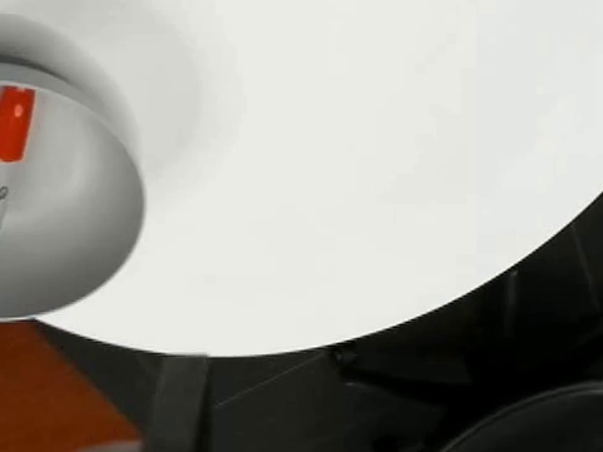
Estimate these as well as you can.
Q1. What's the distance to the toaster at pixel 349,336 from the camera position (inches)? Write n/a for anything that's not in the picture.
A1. n/a

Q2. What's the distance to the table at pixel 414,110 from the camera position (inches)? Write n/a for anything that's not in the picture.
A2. 25.1 inches

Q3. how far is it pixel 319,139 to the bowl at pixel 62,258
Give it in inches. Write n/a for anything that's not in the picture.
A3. 7.5 inches

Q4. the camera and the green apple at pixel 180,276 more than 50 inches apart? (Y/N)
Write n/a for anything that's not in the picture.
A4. n/a

